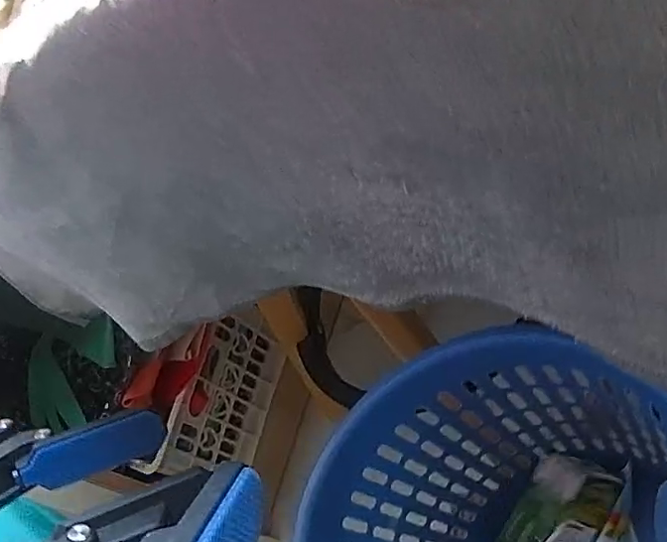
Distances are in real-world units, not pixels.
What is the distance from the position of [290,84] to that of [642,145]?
0.095m

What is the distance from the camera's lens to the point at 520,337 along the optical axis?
33.5 cm

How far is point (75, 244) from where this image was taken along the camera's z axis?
13.65 inches

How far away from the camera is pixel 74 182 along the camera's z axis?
0.897ft

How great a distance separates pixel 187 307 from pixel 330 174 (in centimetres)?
21.7

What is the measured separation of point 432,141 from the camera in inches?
6.55

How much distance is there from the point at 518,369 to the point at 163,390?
0.492 metres

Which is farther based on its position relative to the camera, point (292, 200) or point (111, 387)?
point (111, 387)

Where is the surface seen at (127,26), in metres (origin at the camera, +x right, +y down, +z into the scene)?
(-0.059, -0.066, 0.152)

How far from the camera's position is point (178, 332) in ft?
1.429

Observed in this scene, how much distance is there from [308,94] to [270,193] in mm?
79

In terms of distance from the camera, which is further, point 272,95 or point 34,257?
point 34,257

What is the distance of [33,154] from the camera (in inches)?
9.97

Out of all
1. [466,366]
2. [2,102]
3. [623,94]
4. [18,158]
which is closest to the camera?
[623,94]

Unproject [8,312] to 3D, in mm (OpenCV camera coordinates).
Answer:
(-354, 38, 595)

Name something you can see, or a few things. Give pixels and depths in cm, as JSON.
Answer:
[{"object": "carton", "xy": [551, 539], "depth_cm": 41.1}]

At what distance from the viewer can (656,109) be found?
0.371 feet

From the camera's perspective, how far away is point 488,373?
14.26 inches
